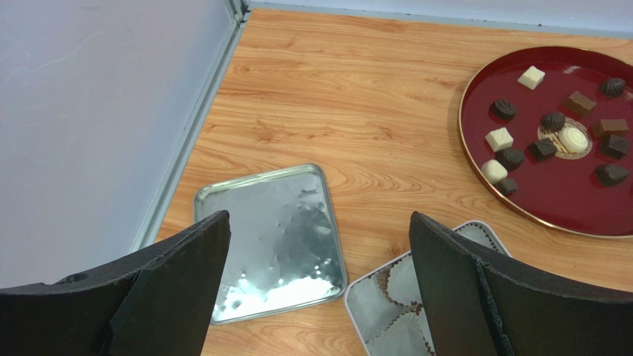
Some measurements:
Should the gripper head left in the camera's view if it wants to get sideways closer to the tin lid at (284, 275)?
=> Yes
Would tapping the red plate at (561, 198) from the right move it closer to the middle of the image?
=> Yes
